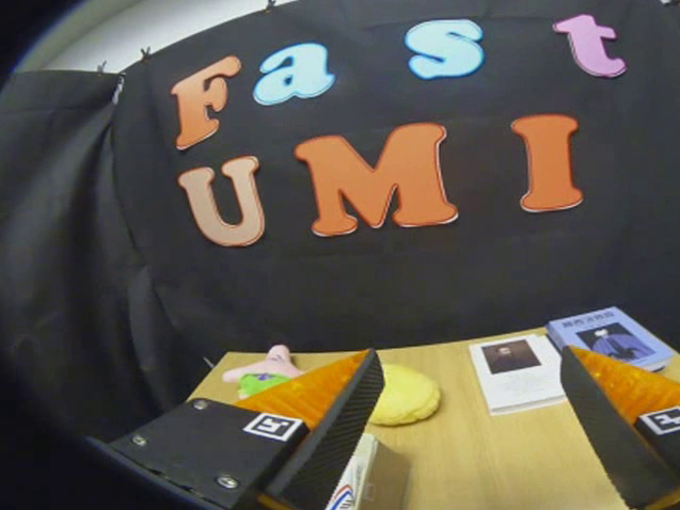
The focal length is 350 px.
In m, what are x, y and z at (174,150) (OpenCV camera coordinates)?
(-0.567, -0.351, 1.001)

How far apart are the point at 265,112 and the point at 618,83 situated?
988mm

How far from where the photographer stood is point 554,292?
0.82 meters

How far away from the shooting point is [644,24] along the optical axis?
0.51m

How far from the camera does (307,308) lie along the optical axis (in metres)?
1.02

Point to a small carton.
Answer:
(359, 493)

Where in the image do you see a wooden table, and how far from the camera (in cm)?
(492, 477), 41.5 cm

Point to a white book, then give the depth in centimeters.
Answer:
[517,372], 64.5 centimeters

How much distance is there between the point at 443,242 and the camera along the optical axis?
0.86 meters

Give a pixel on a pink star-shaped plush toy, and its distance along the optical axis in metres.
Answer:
(266,367), 0.851 metres

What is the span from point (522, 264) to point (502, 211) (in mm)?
173

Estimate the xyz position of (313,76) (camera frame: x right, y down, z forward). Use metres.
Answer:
(-0.112, -0.532, 0.831)

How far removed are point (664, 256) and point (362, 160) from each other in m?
0.94

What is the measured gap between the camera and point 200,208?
1025 millimetres

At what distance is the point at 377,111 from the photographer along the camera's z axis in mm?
814

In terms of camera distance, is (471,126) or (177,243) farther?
(177,243)

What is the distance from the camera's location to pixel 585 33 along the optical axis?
597 mm

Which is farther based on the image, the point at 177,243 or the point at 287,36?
the point at 177,243

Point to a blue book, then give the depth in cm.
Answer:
[613, 337], 56.1 cm

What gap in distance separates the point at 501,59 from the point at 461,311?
31.06 inches

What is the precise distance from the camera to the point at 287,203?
94.3 centimetres

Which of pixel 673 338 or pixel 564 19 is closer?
pixel 564 19
